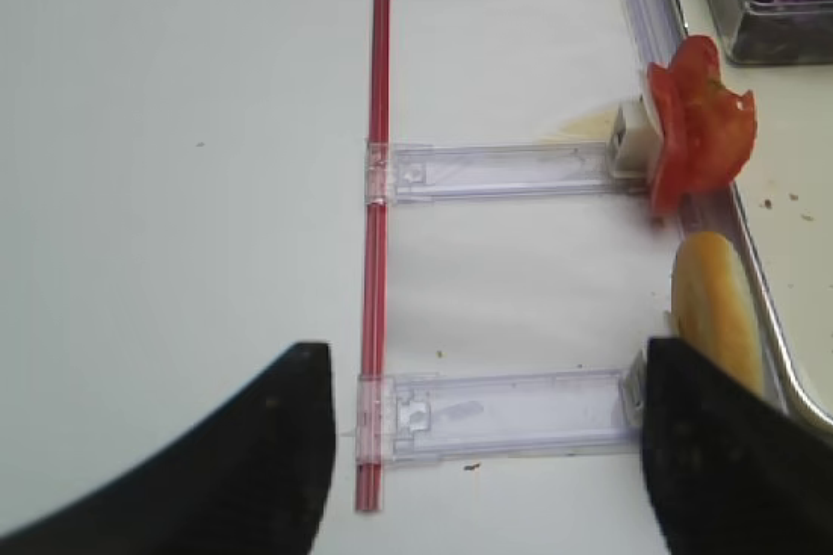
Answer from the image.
How far forward is the tomato slice at (x=670, y=179), measured from the fingertips along where the gripper points? Report lengths in centimetres. Just the number. Answer: 23.8
Is the tomato slice at (x=670, y=179) further left than the gripper is? Answer: No
